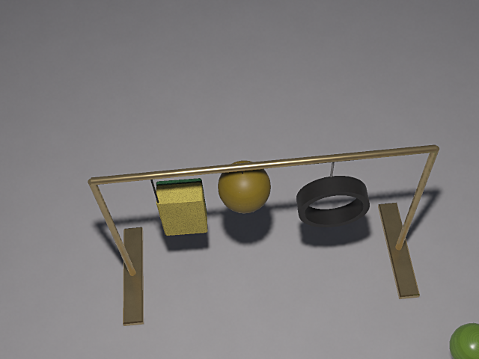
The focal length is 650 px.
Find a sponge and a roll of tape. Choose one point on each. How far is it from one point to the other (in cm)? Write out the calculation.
Sponge: at (182, 206), depth ≈ 83.9 cm
Roll of tape: at (329, 190), depth ≈ 80.2 cm
Gap in the image plane ≈ 18.6 cm
Depth gap = 83.9 - 80.2 = 3.7 cm
Distance = √(gap in the image plane² + depth gap²) = √(18.6² + 3.7²) = 19.0 cm
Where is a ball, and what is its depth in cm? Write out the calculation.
Pixel: (244, 189)
Edge pixels: (219, 194), (270, 189)
Apparent size = √((270 - 219)² + (194 - 189)²) = 51 px
Real size ≈ 6.4 cm
Distance = focal length · real size / apparent size = 650 · 6.4 / 51 = 81.6 cm
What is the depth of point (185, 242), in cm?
104.0
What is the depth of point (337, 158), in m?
0.774
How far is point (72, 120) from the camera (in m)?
1.181
